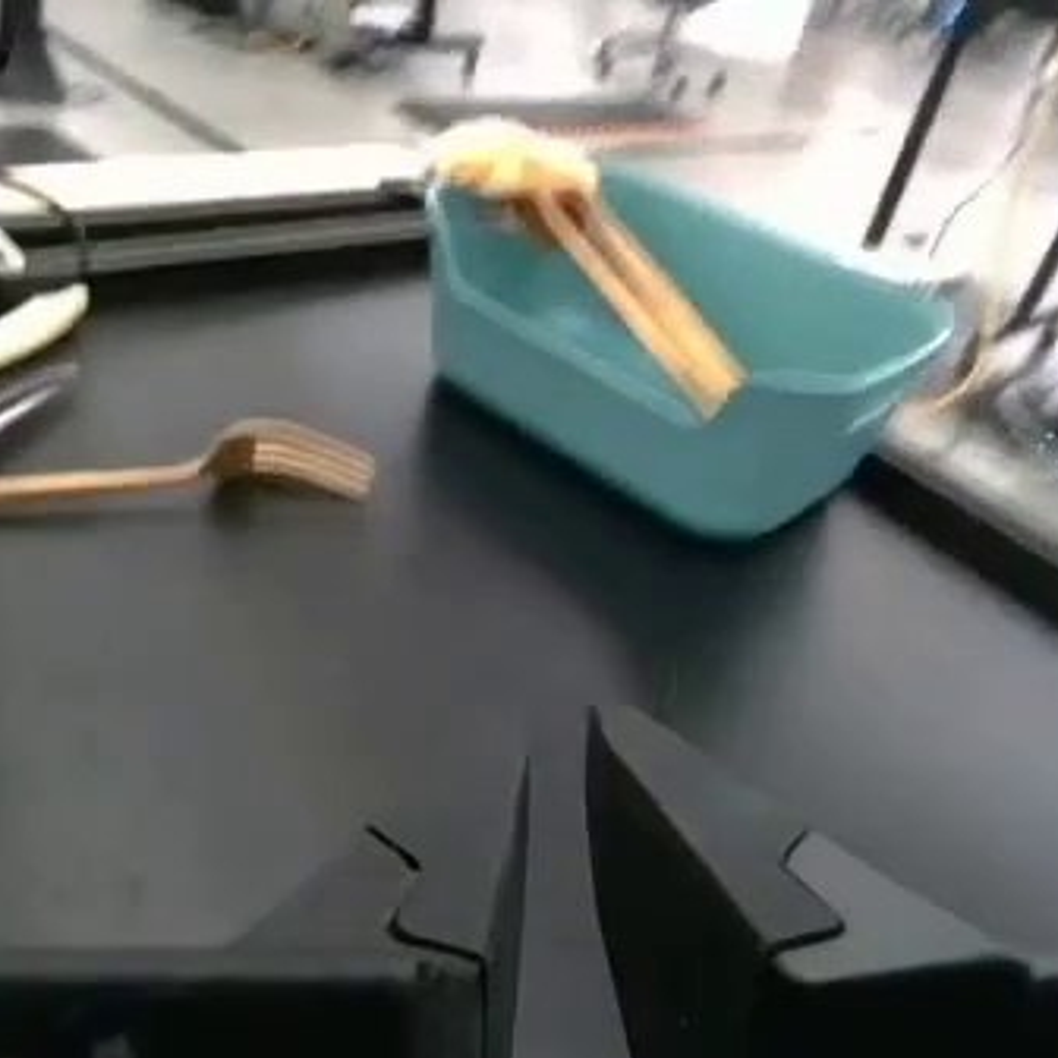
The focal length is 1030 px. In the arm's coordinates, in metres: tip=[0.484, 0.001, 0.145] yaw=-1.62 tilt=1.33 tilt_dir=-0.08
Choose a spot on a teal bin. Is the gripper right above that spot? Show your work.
Teal bin: at (832, 335)
Spot straight below the gripper: below the image
Gap right in the image ~ 0.163 m
Gap up in the image ~ 0.356 m
Image right, in the arm's axes = (cos(yaw), sin(yaw)) = (cos(-1.62), sin(-1.62)) = (-0.049, -0.999)
Image up, in the arm's axes = (-sin(yaw), cos(yaw)) = (0.999, -0.049)
Move = gap right * image right + gap up * image up = 0.163 * (-0.049, -0.999) + 0.356 * (0.999, -0.049) = (0.348, -0.180) m
Goal = tip + move = (0.484, 0.001) + (0.348, -0.180) = (0.832, -0.179) m
Distance to move = sqrt(0.348**2 + (-0.180)**2) = 0.392 m
Lined up (within 0.02 m)? 0.392 >= 0.02, so no
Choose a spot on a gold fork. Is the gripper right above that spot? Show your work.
Gold fork: at (266, 451)
Spot straight below the gripper: below the image
Gap right in the image ~ -0.072 m
Gap up in the image ~ 0.261 m
Image right, in the arm's axes = (cos(yaw), sin(yaw)) = (cos(-1.62), sin(-1.62)) = (-0.049, -0.999)
Image up, in the arm's axes = (-sin(yaw), cos(yaw)) = (0.999, -0.049)
Move = gap right * image right + gap up * image up = -0.072 * (-0.049, -0.999) + 0.261 * (0.999, -0.049) = (0.264, 0.059) m
Goal = tip + move = (0.484, 0.001) + (0.264, 0.059) = (0.748, 0.060) m
Distance to move = sqrt(0.264**2 + 0.059**2) = 0.271 m
Lined up (within 0.02 m)? 0.271 >= 0.02, so no
